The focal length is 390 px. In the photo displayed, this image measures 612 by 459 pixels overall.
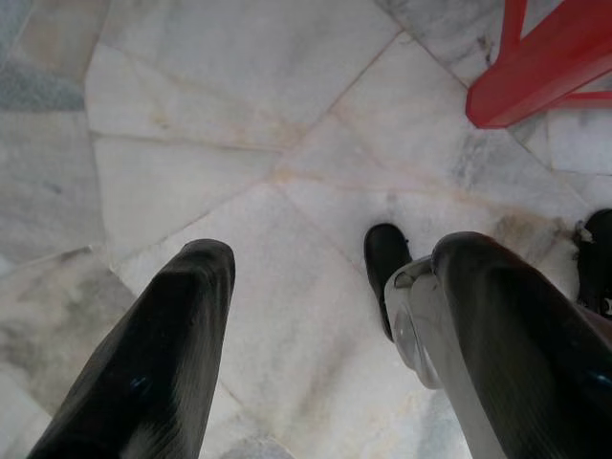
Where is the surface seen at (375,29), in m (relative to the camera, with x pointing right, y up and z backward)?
(0.105, 0.312, -0.602)

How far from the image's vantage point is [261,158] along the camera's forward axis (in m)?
0.635

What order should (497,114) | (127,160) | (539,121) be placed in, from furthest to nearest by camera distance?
(127,160)
(539,121)
(497,114)

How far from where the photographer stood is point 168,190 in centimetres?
65.7

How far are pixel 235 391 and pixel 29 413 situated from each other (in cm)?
42.6

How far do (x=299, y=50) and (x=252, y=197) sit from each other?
9.70 inches

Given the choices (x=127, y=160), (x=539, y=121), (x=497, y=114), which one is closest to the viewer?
(x=497, y=114)

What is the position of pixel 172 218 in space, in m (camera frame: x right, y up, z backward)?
(-0.230, 0.018, -0.660)

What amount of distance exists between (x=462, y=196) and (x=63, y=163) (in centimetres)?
67.9

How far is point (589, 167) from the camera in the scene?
0.586 m

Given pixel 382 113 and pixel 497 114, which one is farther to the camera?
pixel 382 113

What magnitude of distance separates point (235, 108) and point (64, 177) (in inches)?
13.07

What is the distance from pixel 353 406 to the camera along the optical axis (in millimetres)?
643

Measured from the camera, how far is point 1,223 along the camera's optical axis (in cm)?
71.1

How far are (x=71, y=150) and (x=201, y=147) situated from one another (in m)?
0.238

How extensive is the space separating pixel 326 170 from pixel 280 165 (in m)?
0.075

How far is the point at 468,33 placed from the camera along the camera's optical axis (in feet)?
1.929

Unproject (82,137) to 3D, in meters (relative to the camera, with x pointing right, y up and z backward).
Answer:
(-0.390, 0.159, -0.669)

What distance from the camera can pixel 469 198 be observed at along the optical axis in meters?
0.609

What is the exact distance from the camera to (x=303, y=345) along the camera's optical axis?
647mm

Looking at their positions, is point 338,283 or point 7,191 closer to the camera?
point 338,283

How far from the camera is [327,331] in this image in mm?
640

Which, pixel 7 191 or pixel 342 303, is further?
pixel 7 191
